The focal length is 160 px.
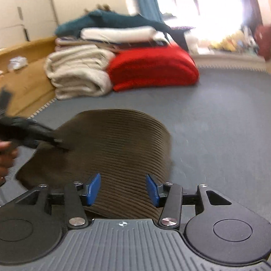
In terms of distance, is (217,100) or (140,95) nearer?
(217,100)

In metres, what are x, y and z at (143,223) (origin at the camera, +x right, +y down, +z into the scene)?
(0.004, 0.036, 0.057)

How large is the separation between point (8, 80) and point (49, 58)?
0.392 meters

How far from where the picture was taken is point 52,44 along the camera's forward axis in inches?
45.87

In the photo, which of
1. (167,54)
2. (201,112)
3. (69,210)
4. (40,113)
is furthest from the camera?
(40,113)

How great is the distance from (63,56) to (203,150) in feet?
3.887

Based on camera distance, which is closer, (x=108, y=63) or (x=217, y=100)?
(x=217, y=100)

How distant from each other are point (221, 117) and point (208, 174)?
308mm

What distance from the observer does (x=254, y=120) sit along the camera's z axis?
1.596 ft

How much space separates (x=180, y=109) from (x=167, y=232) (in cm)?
66.5

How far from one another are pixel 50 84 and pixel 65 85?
9.56 inches

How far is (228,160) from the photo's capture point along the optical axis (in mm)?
369

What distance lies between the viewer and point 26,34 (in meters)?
1.010

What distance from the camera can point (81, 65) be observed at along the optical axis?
3.346 feet

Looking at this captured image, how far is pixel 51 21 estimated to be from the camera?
1.212m

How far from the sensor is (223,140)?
1.452 feet

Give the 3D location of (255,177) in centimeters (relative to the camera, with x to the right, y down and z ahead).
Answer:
(30.6, 10.2, 29.7)

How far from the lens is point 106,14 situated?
94.5 cm

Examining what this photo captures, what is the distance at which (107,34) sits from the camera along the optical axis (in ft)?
3.084

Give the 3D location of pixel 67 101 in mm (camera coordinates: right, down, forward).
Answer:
(-540, -279, 1152)

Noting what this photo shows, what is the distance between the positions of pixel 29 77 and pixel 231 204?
4.738ft

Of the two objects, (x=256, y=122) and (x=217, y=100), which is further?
(x=217, y=100)

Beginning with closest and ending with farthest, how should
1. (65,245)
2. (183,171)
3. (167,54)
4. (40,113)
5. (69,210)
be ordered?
1. (65,245)
2. (69,210)
3. (183,171)
4. (167,54)
5. (40,113)
